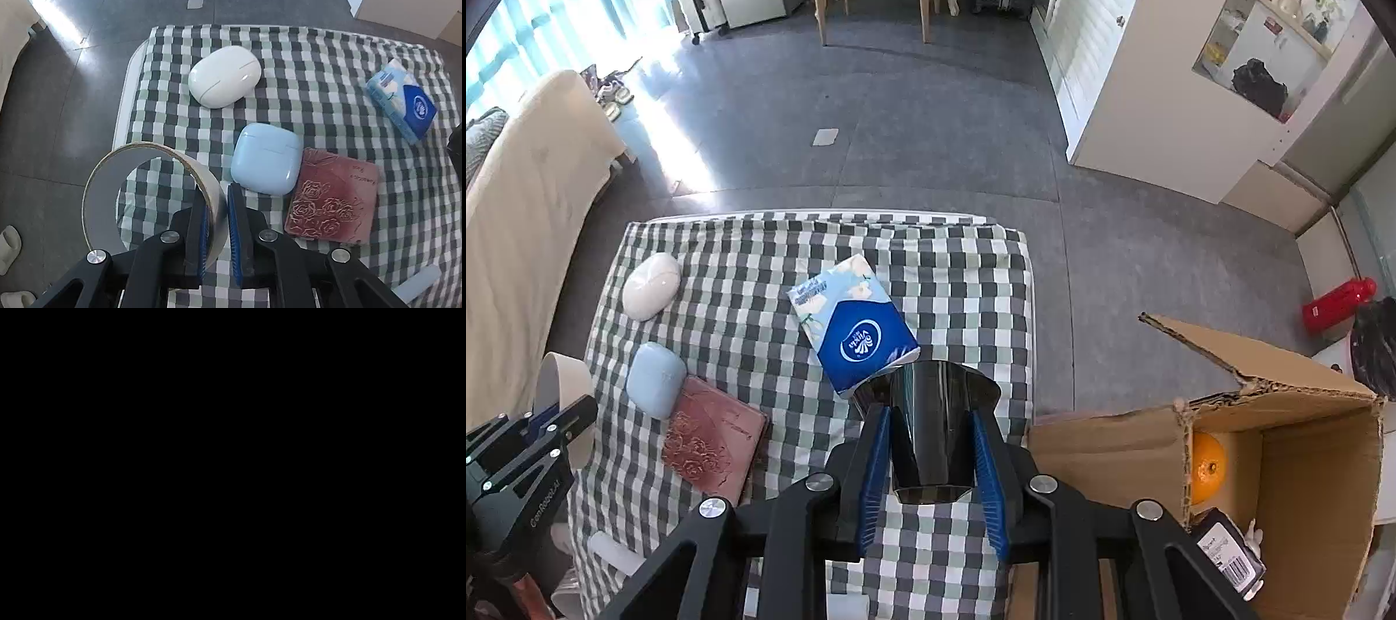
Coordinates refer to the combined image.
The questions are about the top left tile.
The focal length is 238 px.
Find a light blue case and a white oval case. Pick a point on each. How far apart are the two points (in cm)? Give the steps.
Light blue case: pixel (266, 158), depth ≈ 16.0 cm
White oval case: pixel (225, 77), depth ≈ 18.2 cm
Offset across the image ≈ 6.7 cm
Depth offset = 18.2 - 16.0 = 2.2 cm
Total distance = √(offset across the image² + depth offset²) = √(6.7² + 2.2²) = 7.1 cm
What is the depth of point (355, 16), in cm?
87.1
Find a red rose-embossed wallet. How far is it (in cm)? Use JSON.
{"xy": [332, 200], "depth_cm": 15.5}
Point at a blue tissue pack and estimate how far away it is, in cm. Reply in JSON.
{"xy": [402, 100], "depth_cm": 16.4}
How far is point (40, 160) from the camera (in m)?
0.748
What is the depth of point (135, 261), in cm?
6.2
